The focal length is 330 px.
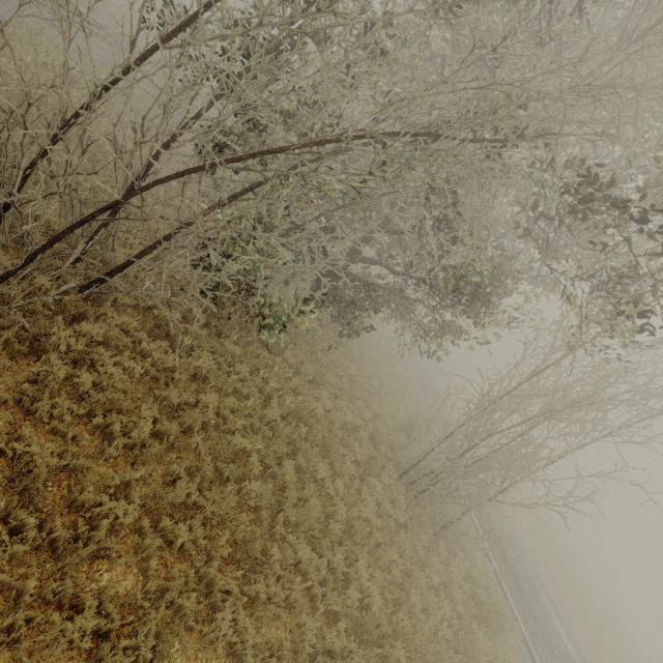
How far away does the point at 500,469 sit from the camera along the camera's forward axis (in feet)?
37.7

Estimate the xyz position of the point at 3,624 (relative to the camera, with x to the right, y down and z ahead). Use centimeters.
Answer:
(-334, 298, 338)

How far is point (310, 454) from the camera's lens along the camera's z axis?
897 cm

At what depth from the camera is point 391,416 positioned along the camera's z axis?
16969 millimetres

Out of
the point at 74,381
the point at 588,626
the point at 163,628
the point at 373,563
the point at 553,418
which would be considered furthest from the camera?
the point at 588,626

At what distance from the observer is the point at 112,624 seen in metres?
3.90

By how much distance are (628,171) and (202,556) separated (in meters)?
10.6

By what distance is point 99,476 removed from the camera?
5164 mm

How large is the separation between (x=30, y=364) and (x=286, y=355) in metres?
7.20

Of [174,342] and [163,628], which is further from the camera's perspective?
[174,342]

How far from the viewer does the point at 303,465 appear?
8.72 m

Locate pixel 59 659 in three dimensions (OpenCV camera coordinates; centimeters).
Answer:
(-302, 364, 368)

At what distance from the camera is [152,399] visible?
628cm

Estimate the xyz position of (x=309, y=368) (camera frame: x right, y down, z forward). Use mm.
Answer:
(-824, 1361, 12266)

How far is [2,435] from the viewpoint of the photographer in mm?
4383

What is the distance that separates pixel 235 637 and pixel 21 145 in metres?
6.93

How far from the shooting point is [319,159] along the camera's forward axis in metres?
5.97

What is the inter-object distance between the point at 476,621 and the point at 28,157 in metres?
16.2

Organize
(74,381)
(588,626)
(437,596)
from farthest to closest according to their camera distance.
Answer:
(588,626) → (437,596) → (74,381)

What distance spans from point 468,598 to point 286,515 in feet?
28.4

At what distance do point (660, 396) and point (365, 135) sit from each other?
11.0 meters

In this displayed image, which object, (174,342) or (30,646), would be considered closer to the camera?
(30,646)

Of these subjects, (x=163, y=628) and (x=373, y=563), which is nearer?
(x=163, y=628)
